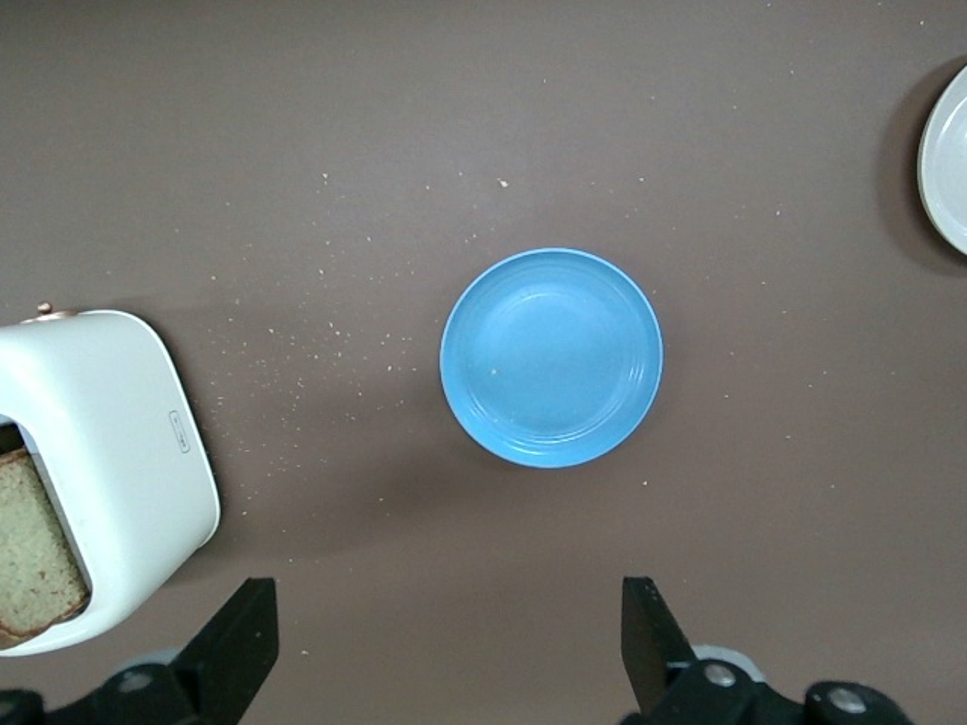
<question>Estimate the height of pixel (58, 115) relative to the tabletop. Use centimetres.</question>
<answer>~0.0 cm</answer>
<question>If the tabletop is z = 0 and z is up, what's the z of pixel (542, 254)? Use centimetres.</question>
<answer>~2.0 cm</answer>
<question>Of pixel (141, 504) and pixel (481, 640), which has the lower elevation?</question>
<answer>Pixel (481, 640)</answer>
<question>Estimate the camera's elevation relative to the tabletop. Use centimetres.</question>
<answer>~53.1 cm</answer>
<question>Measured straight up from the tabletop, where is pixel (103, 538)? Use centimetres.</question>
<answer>~15.9 cm</answer>
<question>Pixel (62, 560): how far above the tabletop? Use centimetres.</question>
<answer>~16.5 cm</answer>
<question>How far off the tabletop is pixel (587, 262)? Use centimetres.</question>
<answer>~1.9 cm</answer>
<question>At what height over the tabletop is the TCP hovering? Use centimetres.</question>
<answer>~38.1 cm</answer>
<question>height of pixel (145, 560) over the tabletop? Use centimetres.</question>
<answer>~13.5 cm</answer>
